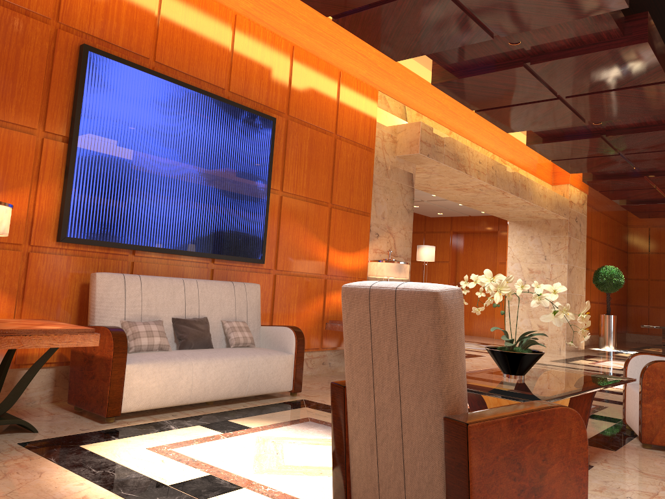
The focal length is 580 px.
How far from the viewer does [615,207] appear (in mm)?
16644

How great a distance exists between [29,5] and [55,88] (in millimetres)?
567

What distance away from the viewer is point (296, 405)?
180 inches

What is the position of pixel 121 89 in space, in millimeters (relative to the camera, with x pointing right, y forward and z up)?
(-1619, 4422, 1048)

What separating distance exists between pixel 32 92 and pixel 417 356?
3.44 meters

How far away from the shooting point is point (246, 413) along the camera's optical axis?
163 inches

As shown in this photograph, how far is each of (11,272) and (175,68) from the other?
2.11m

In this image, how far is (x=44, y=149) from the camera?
4.01 metres

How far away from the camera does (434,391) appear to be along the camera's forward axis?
175cm

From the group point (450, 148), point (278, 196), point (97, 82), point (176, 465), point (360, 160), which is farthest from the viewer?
point (450, 148)

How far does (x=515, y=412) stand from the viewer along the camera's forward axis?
176cm

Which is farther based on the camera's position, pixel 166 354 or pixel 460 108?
pixel 460 108

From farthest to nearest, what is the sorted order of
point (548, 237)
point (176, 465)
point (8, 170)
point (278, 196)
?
point (548, 237)
point (278, 196)
point (8, 170)
point (176, 465)

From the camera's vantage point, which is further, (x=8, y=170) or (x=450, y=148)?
(x=450, y=148)

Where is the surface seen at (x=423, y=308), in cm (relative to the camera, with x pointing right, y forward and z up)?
(28, 178, -25)

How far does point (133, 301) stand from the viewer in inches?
165

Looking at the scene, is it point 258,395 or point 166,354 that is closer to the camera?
point 166,354

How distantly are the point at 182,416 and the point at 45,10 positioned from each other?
298cm

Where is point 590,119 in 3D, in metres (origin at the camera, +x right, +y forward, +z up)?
(3.26, 7.26, 1.35)

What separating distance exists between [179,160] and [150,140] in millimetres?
305

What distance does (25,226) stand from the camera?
154 inches

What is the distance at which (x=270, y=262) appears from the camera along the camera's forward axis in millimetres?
5706

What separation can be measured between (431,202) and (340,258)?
243 inches
